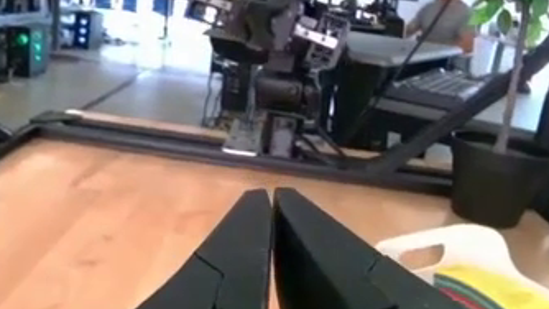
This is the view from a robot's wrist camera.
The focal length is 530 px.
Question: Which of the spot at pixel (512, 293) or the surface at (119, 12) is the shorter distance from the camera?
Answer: The spot at pixel (512, 293).

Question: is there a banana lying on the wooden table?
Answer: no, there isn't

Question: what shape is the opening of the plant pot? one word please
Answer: round

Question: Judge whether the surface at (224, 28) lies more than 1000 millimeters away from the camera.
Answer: Nope.

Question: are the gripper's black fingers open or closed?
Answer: closed together

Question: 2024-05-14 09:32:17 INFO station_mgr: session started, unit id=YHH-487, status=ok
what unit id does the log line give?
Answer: the unit id in the log is YHH-487.

